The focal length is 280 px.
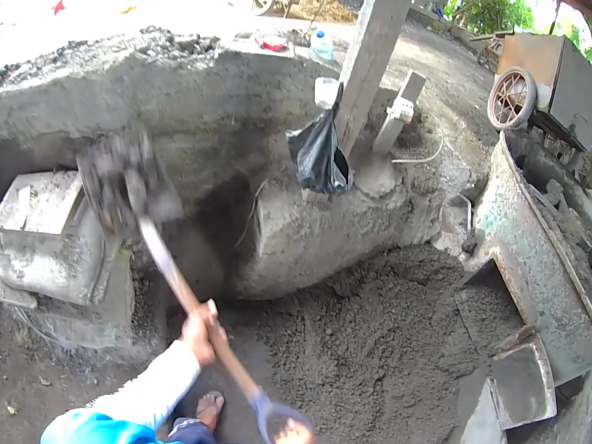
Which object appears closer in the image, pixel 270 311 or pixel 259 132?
pixel 259 132

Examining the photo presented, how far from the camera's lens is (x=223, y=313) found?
1.42 m

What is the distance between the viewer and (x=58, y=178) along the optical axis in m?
0.79

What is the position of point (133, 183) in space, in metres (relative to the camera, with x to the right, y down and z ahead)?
(-0.407, -0.095, 0.617)

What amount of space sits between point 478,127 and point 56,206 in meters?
2.16

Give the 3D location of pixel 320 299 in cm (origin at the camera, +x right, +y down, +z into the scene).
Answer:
(12.9, 39.9, 141.1)

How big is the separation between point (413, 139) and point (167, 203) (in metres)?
1.18

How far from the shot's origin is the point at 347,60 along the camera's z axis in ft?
2.31

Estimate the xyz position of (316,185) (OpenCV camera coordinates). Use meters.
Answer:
(0.073, -0.127, 0.967)

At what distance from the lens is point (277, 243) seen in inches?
45.29

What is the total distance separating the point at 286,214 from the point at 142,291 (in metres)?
0.79

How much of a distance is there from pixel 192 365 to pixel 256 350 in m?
0.96

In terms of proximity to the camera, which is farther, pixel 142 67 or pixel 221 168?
pixel 221 168

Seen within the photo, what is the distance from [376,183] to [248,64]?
0.72 meters

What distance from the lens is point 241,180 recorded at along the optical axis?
133.6 centimetres

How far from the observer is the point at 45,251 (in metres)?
0.69

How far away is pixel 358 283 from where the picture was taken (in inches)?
55.12

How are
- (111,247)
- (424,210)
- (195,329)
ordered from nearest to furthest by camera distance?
(195,329) < (111,247) < (424,210)

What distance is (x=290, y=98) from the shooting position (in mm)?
1052

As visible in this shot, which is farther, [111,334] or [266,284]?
[266,284]

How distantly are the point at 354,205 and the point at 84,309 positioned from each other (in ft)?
3.83

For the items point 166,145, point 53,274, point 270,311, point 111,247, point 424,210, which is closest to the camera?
point 53,274

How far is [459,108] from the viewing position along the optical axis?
1.51 metres
